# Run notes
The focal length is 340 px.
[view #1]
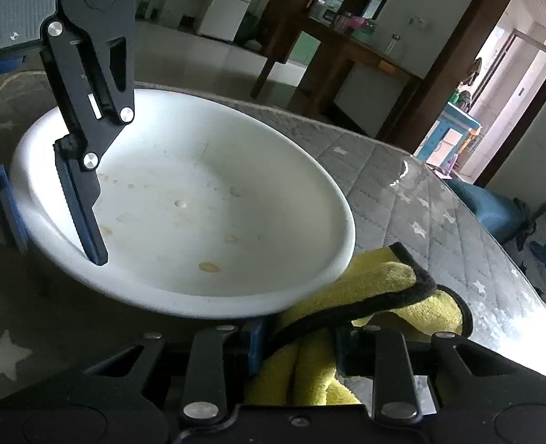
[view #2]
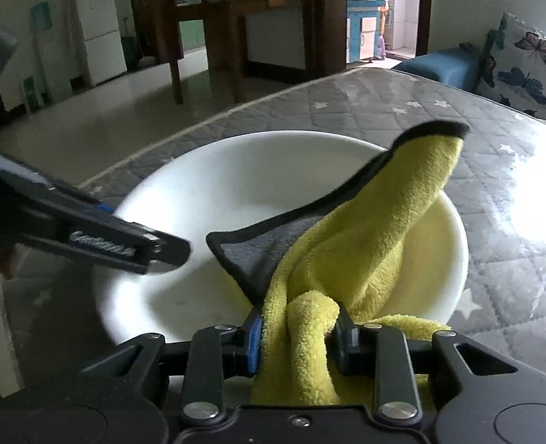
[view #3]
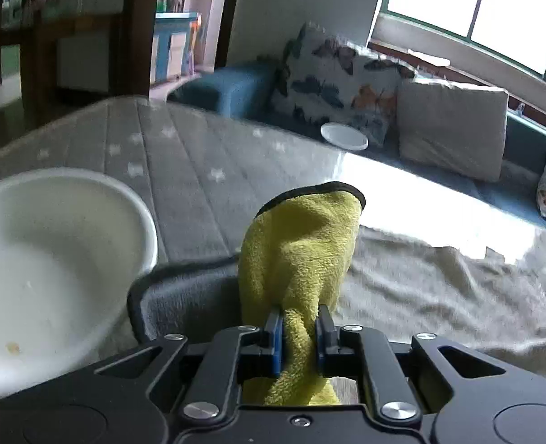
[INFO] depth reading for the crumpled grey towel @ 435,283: 11.6 inches
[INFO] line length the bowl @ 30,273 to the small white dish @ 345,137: 48.7 inches
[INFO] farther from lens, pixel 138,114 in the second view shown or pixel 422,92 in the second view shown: pixel 138,114 in the second view shown
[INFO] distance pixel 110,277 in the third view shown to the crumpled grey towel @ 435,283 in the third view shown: 11.3 inches
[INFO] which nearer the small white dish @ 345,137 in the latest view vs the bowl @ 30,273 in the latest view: the bowl
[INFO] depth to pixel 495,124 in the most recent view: 51.3 inches
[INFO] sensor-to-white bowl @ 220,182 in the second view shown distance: 10.7 inches
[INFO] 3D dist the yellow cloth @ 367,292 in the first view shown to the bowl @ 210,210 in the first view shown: 5.6 inches
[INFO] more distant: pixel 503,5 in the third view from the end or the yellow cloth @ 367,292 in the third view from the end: pixel 503,5 in the third view from the end
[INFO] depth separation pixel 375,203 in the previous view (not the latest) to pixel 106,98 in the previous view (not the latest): 111.1 inches
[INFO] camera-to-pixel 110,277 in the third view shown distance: 8.8 inches
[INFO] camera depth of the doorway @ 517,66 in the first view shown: 115.1 inches
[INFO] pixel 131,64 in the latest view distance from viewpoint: 80.5 inches
